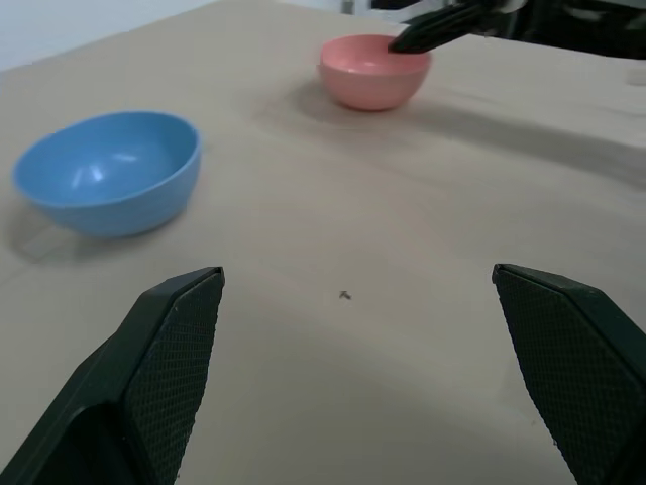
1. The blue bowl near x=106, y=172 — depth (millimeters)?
348 millimeters
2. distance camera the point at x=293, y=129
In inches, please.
16.9 inches
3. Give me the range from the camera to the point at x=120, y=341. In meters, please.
0.065 meters
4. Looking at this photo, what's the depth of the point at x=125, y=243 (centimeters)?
30.5 centimeters
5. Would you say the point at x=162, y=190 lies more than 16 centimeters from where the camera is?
yes
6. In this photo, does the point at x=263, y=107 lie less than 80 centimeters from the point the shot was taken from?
yes
